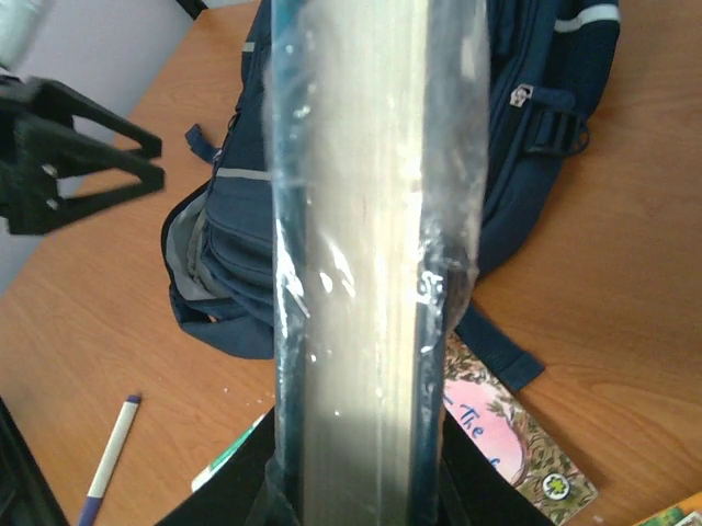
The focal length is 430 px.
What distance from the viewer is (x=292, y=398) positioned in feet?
0.205

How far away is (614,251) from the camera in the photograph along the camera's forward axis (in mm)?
273

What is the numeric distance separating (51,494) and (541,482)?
478 millimetres

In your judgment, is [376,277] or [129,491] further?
[129,491]

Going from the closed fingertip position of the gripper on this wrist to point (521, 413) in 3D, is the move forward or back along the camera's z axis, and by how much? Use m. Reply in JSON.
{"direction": "forward", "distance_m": 0.157}

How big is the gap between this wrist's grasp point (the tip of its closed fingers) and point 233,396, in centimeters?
31.0

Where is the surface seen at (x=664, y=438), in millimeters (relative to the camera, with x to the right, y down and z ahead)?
(163, 93, 222)

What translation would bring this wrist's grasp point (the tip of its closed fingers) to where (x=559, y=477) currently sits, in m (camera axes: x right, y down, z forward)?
(0.110, 0.081, 0.132)

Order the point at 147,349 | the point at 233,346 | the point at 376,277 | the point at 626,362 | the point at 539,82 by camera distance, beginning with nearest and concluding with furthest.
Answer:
the point at 376,277
the point at 626,362
the point at 539,82
the point at 233,346
the point at 147,349

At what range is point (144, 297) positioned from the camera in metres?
0.503

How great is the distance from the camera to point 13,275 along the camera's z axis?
74.0 cm

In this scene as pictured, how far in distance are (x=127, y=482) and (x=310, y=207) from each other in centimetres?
44.2

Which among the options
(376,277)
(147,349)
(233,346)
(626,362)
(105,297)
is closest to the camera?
(376,277)

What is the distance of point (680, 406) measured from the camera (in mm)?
225

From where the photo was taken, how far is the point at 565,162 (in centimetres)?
31.5

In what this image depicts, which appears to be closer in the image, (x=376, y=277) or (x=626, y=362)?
(x=376, y=277)

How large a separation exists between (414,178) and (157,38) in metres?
0.939

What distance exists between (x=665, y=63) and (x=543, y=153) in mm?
124

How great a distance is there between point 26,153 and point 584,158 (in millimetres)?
353

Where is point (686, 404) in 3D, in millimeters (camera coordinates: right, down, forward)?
(176, 75, 224)

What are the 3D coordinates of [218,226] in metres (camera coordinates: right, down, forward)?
(-0.115, -0.031, 0.372)

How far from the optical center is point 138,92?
0.812 metres

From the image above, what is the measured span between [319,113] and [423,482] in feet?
0.183

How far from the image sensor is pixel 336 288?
0.061 meters

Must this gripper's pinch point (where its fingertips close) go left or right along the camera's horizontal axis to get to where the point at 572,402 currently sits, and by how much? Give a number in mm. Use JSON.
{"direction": "right", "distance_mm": 128}

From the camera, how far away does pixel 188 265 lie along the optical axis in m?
0.410

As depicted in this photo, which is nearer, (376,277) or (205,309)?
(376,277)
